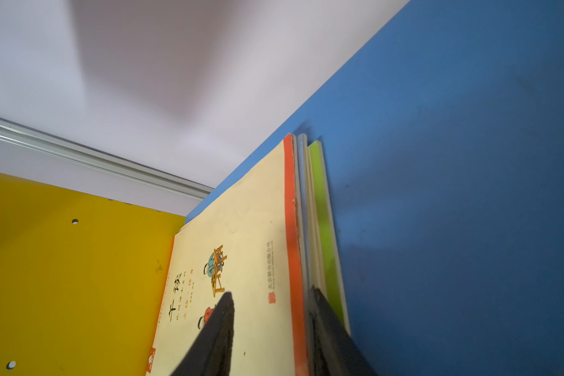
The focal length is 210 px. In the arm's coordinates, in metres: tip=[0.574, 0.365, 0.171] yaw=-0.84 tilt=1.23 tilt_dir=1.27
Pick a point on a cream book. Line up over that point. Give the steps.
Cream book: at (238, 247)
Going straight down, the gripper lands at: (290, 304)
Error right in the image ≈ -0.059 m
Error up in the image ≈ 0.036 m
Image right, in the arm's axes = (cos(yaw), sin(yaw)) = (cos(-0.84), sin(-0.84)) = (0.667, -0.745)
Image up, in the arm's axes = (-sin(yaw), cos(yaw)) = (0.745, 0.667)
Move = error right · image right + error up · image up = -0.059 · (0.667, -0.745) + 0.036 · (0.745, 0.667) = (-0.013, 0.068) m
Goal = tip + move = (0.574, 0.365) + (-0.013, 0.068) = (0.561, 0.433) m
Distance to move = √((-0.013)² + 0.068²) = 0.069 m
Lined up already (within 0.02 m)? 0.069 ≥ 0.02, so no
